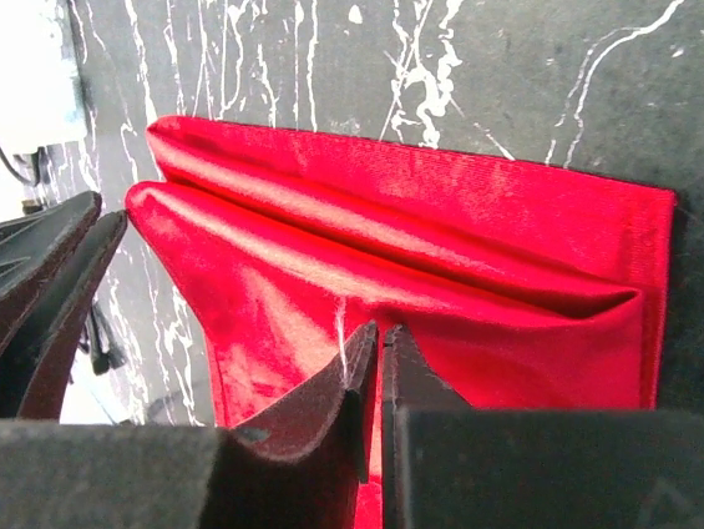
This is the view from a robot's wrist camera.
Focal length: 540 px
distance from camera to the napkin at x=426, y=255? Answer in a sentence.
The napkin at x=426, y=255 lies at roughly 15.2 centimeters from the camera.
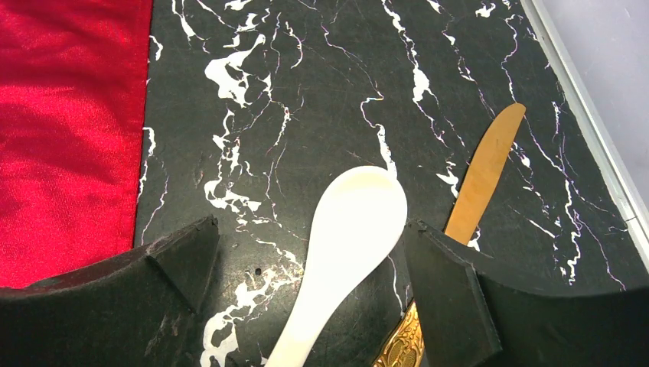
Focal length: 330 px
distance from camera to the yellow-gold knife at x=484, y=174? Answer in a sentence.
The yellow-gold knife at x=484, y=174 lies at roughly 20.3 centimeters from the camera.
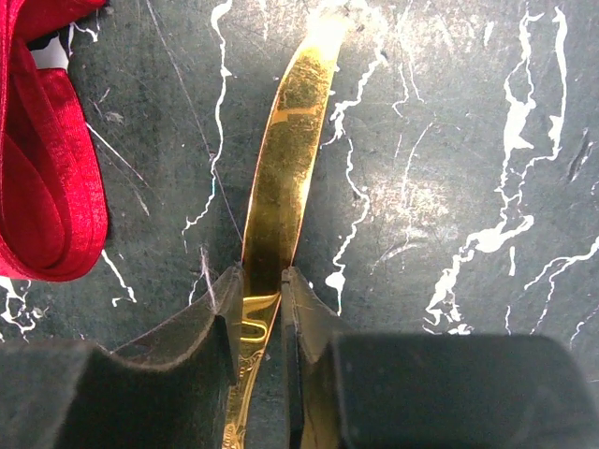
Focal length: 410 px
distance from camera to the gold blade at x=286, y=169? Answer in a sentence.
The gold blade at x=286, y=169 lies at roughly 13.7 centimeters from the camera.
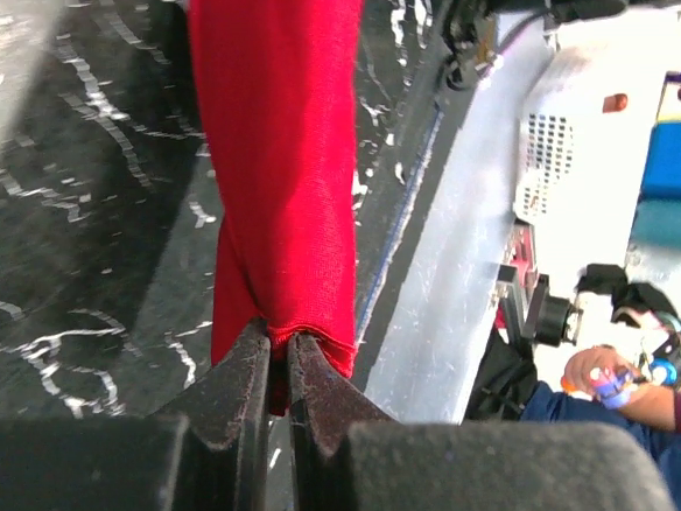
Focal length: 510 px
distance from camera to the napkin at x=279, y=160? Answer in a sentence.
The napkin at x=279, y=160 lies at roughly 13.5 centimeters from the camera.
